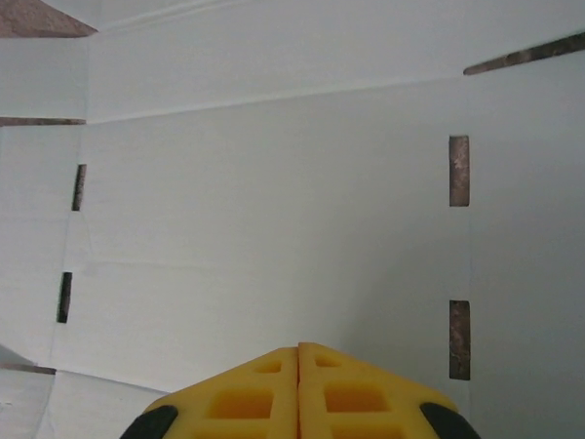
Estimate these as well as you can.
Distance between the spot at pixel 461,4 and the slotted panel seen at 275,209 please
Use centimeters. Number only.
8.3
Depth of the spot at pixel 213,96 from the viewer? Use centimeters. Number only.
14.0
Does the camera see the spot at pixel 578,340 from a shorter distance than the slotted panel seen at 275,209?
yes
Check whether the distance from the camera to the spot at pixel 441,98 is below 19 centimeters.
yes
